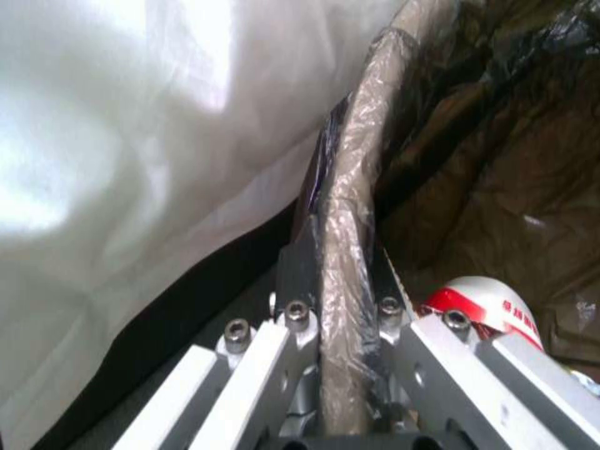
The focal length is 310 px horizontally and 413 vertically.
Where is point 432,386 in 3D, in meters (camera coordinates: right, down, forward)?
(0.035, 0.031, 0.080)

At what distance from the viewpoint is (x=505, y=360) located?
0.078 m

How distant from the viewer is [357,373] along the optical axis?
0.091 m

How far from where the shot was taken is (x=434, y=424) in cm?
8.1

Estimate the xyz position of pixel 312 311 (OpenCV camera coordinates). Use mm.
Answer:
(4, 21, 102)

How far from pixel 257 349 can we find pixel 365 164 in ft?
0.211

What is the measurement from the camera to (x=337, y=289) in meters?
0.100

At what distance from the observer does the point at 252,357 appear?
0.083 metres

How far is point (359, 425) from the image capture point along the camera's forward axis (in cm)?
8.8

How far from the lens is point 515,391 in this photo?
7.6 centimetres

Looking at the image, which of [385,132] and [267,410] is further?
[385,132]

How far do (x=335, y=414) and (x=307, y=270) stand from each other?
0.039 metres

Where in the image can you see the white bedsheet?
(125, 156)

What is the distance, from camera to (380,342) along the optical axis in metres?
0.096

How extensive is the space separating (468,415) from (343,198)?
2.46 inches

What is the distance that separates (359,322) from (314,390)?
0.072 ft

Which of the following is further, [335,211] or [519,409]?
[335,211]
